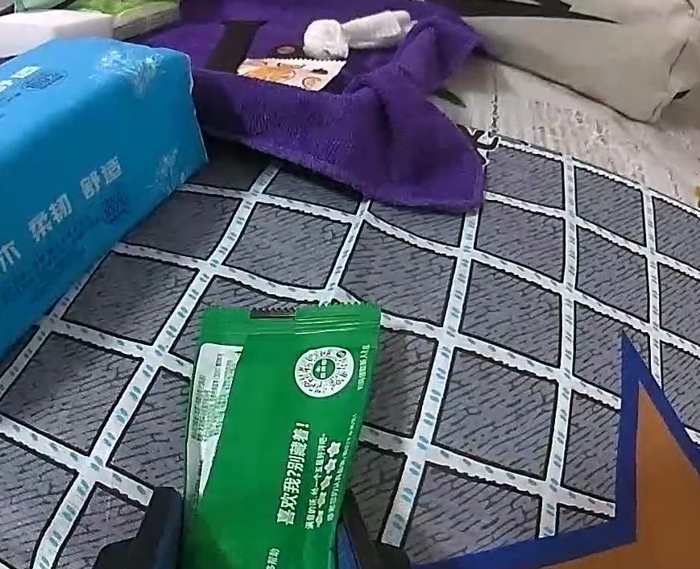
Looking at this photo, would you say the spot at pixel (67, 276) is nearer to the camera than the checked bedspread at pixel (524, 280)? yep
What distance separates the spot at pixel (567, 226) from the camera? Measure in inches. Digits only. 7.8
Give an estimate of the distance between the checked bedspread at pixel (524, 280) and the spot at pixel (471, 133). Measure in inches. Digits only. 3.6
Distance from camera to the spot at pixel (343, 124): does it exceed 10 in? nope
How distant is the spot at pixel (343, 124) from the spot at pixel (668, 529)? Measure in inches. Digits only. 7.0
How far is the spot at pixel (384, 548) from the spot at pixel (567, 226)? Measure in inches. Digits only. 6.3
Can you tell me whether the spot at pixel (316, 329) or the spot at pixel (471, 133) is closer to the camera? spot at pixel (316, 329)
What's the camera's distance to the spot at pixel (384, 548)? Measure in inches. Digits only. 3.5
